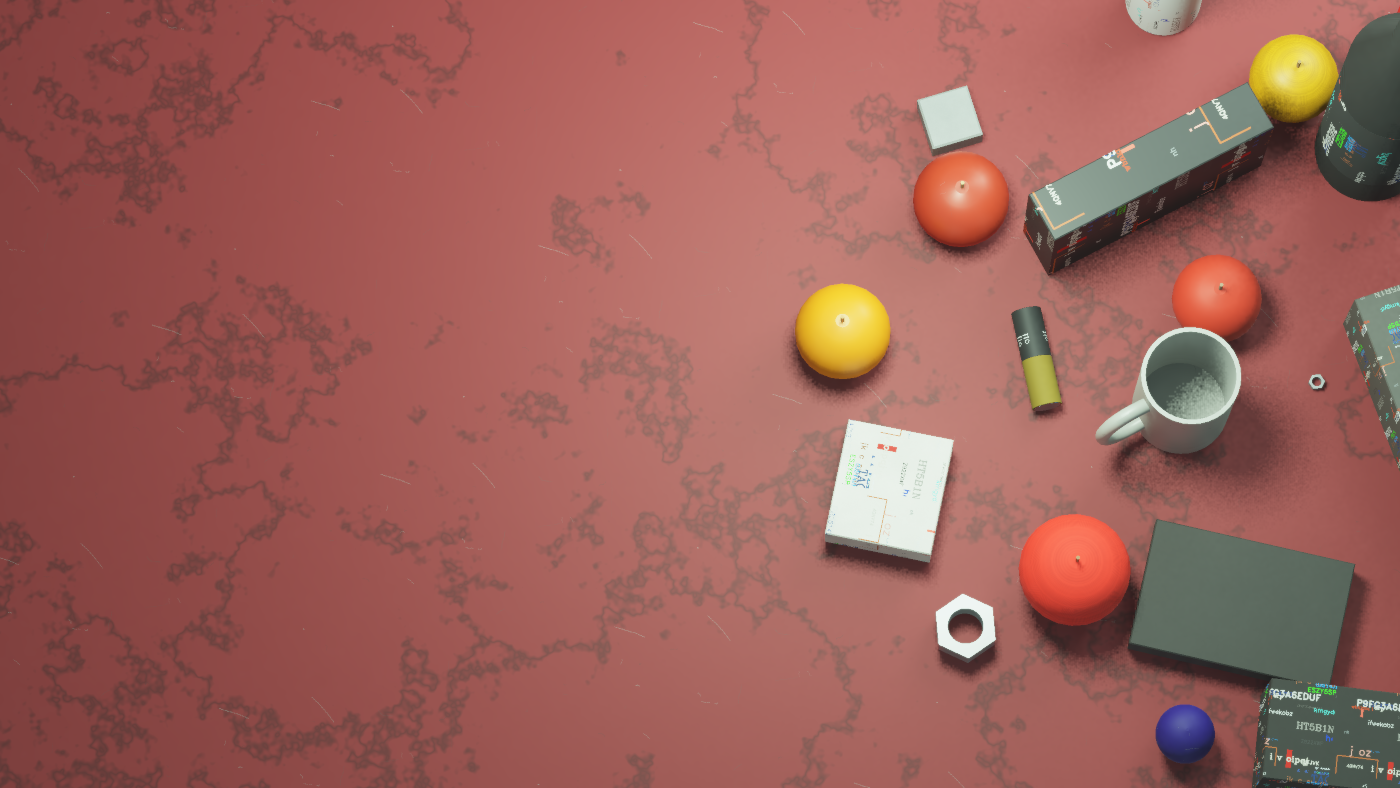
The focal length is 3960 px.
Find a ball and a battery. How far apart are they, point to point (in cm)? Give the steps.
Ball: pixel (1185, 734), depth: about 264.1 cm
Battery: pixel (1036, 358), depth: about 272.3 cm
Difference in the image plane: about 26.8 cm
Depth difference = 272.3 - 264.1 = 8.2 cm
Distance = sqrt(difference in the image plane^2 + depth difference^2) = sqrt(26.8^2 + 8.2^2) = 28.0 cm
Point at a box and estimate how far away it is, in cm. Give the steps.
Pixel: (1240, 605)
Edges: (1142, 584), (1341, 629)
Apparent size = sqrt((1341 - 1142)^2 + (629 - 584)^2) = 204 px
Real size: about 13.7 cm
Distance = focal length * real size / apparent size = 3960 * 13.7 / 204 = 265.9 cm
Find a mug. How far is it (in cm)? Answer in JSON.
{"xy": [1179, 393], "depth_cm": 273.0}
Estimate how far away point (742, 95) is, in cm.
279.6
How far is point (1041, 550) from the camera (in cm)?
265.0
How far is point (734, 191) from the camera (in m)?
2.78
